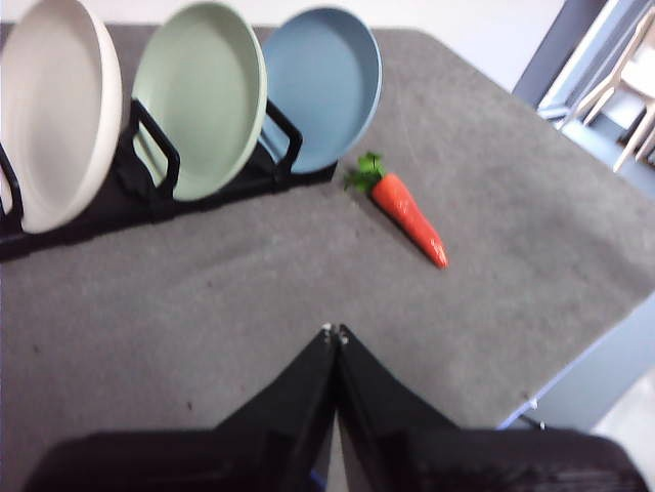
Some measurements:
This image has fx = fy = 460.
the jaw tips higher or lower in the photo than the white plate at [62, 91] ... lower
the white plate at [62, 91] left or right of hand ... left
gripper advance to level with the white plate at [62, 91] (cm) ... 31.3
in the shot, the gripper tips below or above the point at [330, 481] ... above
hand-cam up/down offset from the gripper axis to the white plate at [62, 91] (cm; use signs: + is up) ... 5.6
